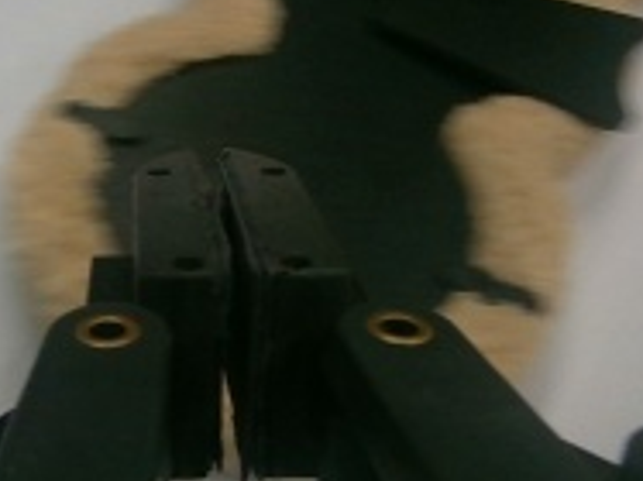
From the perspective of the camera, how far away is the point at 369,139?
207 millimetres

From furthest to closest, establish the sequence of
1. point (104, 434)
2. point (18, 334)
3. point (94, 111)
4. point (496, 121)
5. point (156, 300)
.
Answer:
point (496, 121) > point (94, 111) > point (18, 334) > point (156, 300) > point (104, 434)

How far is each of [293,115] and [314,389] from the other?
13.0cm

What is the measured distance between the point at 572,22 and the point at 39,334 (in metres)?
0.186

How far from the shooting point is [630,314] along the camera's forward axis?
216 millimetres

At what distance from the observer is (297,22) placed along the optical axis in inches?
8.86

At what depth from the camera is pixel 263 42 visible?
0.711ft

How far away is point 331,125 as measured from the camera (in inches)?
8.15

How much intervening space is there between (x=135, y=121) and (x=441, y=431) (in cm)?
14.6

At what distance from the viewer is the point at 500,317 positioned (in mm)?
189

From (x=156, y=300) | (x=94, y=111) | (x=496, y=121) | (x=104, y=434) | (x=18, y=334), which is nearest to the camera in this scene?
(x=104, y=434)

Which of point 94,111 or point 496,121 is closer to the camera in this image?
point 94,111

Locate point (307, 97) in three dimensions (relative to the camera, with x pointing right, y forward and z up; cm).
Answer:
(-0.5, 21.0, 3.9)

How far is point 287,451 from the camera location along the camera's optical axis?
87mm

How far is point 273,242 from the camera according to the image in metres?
0.090

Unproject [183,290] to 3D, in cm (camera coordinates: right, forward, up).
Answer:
(-1.6, 8.3, -0.6)

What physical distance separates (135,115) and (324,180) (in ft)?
0.171

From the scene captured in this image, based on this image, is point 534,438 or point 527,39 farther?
point 527,39

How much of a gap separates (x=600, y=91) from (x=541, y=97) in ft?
0.061

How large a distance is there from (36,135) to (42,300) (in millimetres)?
48

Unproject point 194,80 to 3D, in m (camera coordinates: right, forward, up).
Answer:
(-0.035, 0.204, 0.044)

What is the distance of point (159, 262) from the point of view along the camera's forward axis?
0.276ft
